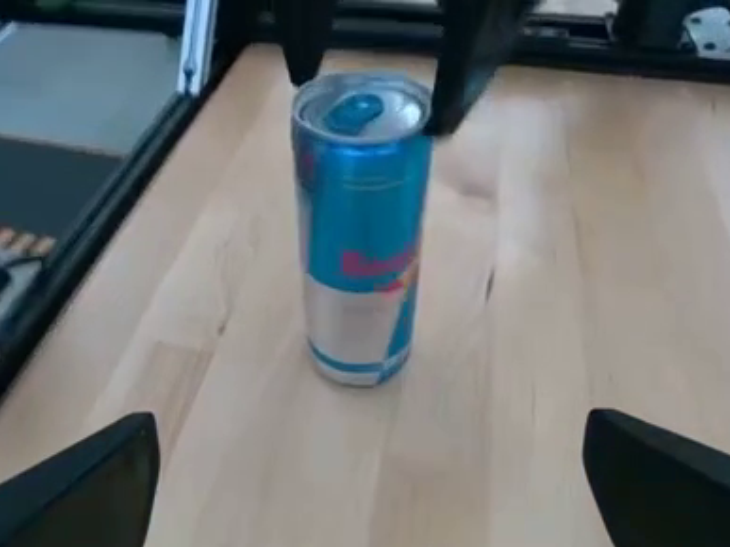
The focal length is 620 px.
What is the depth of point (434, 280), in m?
0.355
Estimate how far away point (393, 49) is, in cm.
54.9
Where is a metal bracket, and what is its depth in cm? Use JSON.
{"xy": [721, 40], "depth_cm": 49.8}
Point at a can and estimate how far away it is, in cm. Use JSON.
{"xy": [361, 112], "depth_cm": 21.6}
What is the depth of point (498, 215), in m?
0.393
